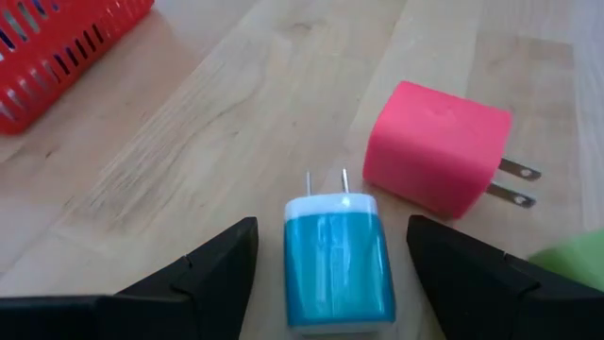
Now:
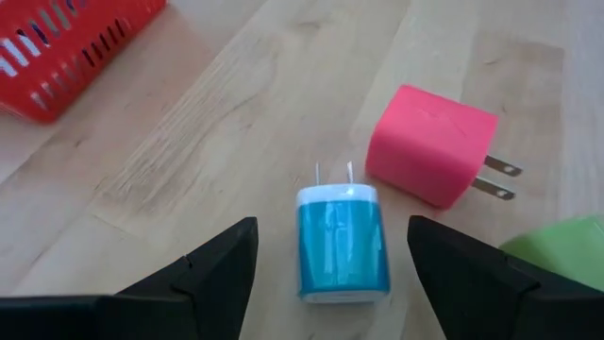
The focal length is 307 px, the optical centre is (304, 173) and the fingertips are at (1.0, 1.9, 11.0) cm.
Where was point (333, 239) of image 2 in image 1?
[327, 260]
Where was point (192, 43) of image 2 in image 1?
[177, 48]
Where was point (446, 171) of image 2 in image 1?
[457, 174]
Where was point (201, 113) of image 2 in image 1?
[183, 121]
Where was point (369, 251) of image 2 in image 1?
[369, 272]
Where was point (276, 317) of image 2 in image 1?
out of view
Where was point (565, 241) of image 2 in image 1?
[596, 253]
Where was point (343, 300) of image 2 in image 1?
[341, 331]
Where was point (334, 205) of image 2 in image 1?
[327, 218]
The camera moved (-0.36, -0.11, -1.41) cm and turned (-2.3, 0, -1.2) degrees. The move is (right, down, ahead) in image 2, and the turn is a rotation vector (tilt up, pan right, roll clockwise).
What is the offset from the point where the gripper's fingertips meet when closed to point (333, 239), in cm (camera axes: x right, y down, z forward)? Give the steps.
Same point in image 1: (327, 260)
Lens distortion: small
Without the rotation = (327, 260) rotated by (2.3, 0, 1.2) degrees = (325, 247)
Disparity in x = 325 - 333 = -8 px, too small to triangulate
Estimated depth: about 9.4 cm
Right of the camera = (x - centre x) * depth / focal length = (333 - 304) * 9.4 / 307 = 0.9 cm
Down from the camera = (y - centre y) * depth / focal length = (239 - 173) * 9.4 / 307 = 2.0 cm
From the fingertips = (right, down, depth) - fingertips = (0.9, 2.0, 9.4) - (1.0, 1.9, 11.0) = (-0.1, 0.1, -1.6) cm
Between the fingers? yes
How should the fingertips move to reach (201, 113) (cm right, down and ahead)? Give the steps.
Same point in image 1: (183, 121)
Lens distortion: small
Without the rotation = (183, 121) rotated by (2.3, 0, 1.2) degrees = (183, 106)
Disparity in x = 183 - 201 = -18 px
Pixels from centre = 183 - 304 = -121 px
Depth = (focal length * move right - pixels from centre * move ahead) / disparity = (307 * (-0.36) - (-121) * (-1.41)) / (-18) = (-110.52 - 170.61) / (-18) = -281.13 / (-18) = 15.6 cm
Right of the camera = (x - centre x) * depth / focal length = (201 - 304) * 15.6 / 307 = -5.2 cm
Down from the camera = (y - centre y) * depth / focal length = (113 - 173) * 15.6 / 307 = -3.0 cm
From the fingertips = (right, down, depth) - fingertips = (-5.2, -3.0, 15.6) - (1.0, 1.9, 11.0) = (-6.2, -4.9, 4.6) cm
Between the fingers? no
